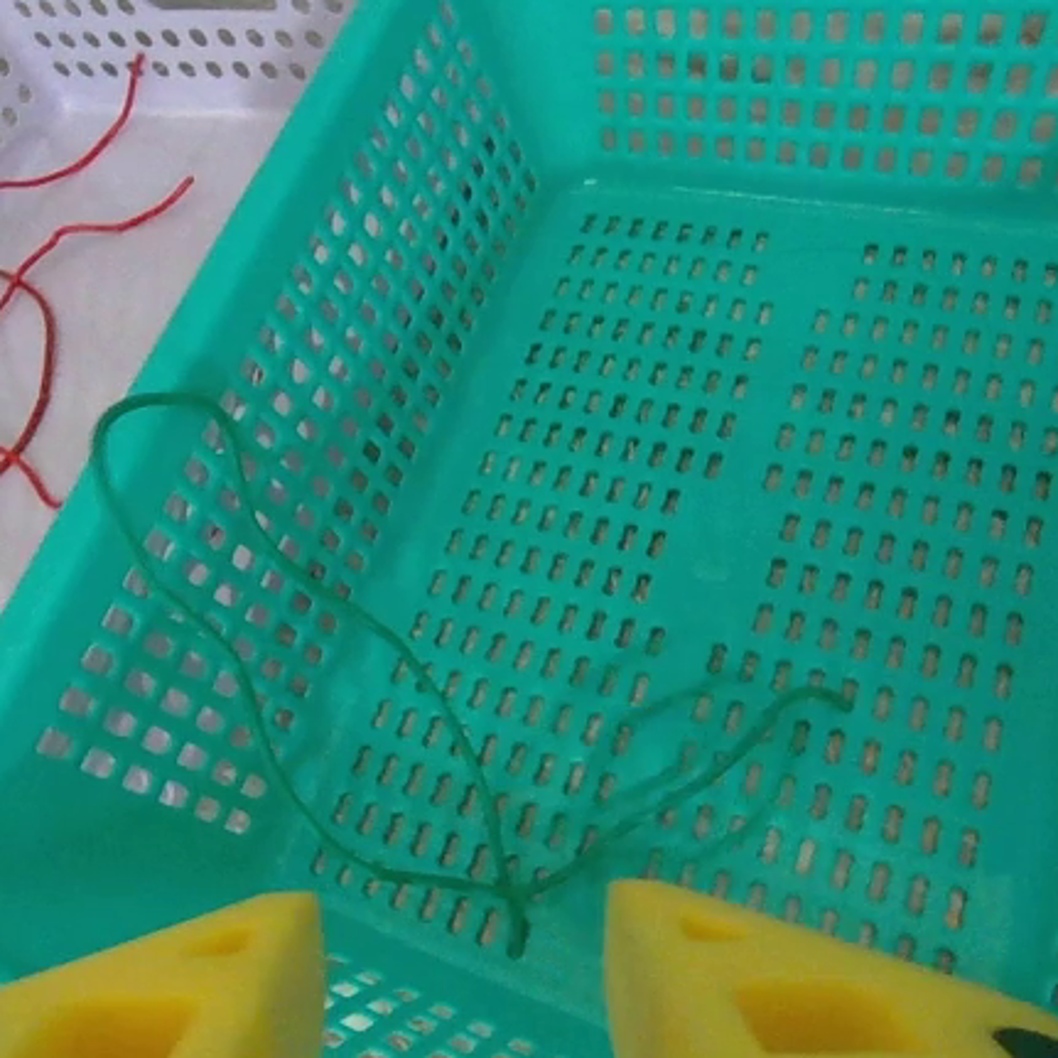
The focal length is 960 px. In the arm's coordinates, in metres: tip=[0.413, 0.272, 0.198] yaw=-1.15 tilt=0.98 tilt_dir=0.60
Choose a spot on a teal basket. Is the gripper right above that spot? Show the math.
Teal basket: at (742, 337)
Going straight down, the gripper lands at: (646, 1034)
Error right in the picture ≈ 0.055 m
Error up in the picture ≈ 0.206 m
Picture right, in the arm's axes = (cos(yaw), sin(yaw)) = (cos(-1.15), sin(-1.15)) = (0.408, -0.913)
Picture up, in the arm's axes = (-sin(yaw), cos(yaw)) = (0.913, 0.408)
Move = error right * picture right + error up * picture up = 0.055 * (0.408, -0.913) + 0.206 * (0.913, 0.408) = (0.211, 0.034) m
Target = tip + move = (0.413, 0.272) + (0.211, 0.034) = (0.624, 0.306) m
Distance to move = sqrt(0.211^2 + 0.034^2) = 0.214 m
Lined up (within 0.02 m)? 0.214 >= 0.02, so no
